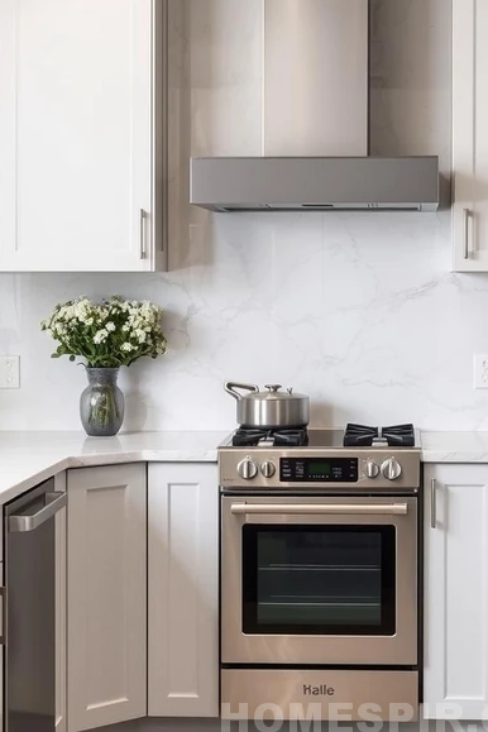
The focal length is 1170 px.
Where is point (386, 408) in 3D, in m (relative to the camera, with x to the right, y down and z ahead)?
(0.48, 0.14, 3.96)

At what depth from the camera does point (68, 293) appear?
13.1 feet

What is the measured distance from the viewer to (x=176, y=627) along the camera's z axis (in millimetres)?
3517

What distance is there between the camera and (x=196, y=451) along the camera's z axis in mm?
3481

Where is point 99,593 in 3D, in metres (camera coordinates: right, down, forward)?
(-0.42, 0.66, 3.43)

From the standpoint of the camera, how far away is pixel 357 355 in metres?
3.96

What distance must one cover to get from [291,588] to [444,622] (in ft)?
1.51

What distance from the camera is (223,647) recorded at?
3495 millimetres

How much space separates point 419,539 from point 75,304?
1.31 meters

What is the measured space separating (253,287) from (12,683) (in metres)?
1.67

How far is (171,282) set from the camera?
3979 millimetres

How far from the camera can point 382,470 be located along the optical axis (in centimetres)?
341

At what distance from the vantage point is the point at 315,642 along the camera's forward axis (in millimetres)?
3471

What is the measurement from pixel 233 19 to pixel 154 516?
168cm

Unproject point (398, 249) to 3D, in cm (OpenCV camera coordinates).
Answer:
(52, -39, 394)

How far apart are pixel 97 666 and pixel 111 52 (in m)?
1.85

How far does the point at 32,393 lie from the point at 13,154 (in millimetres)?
854

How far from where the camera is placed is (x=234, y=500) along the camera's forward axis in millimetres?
3449
